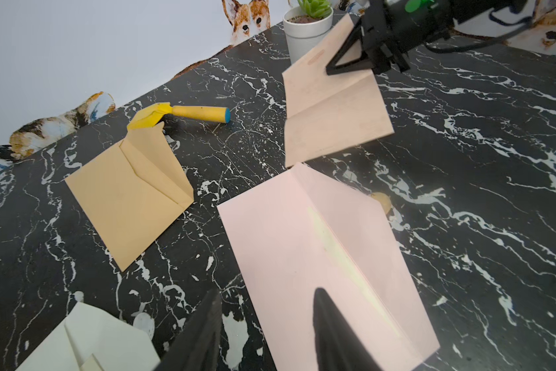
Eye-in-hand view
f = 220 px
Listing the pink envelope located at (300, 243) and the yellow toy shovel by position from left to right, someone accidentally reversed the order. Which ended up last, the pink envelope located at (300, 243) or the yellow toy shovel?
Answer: The yellow toy shovel
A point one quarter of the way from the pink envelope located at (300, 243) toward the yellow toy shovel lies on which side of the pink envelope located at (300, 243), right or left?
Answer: Left
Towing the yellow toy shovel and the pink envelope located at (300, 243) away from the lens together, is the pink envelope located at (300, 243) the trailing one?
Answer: Yes
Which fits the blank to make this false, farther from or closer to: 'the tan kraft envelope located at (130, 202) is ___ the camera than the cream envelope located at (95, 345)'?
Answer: Closer to
